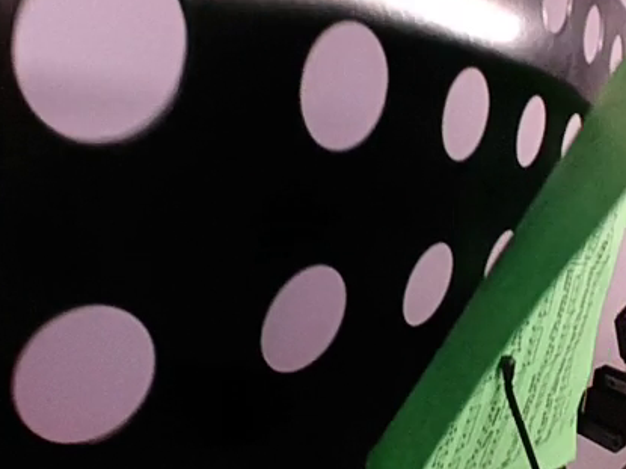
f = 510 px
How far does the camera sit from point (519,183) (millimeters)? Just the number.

145

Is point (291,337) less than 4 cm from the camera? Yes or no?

no

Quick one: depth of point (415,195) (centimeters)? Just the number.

11

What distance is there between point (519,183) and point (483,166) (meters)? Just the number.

0.03

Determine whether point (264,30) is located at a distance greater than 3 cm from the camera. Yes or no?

yes

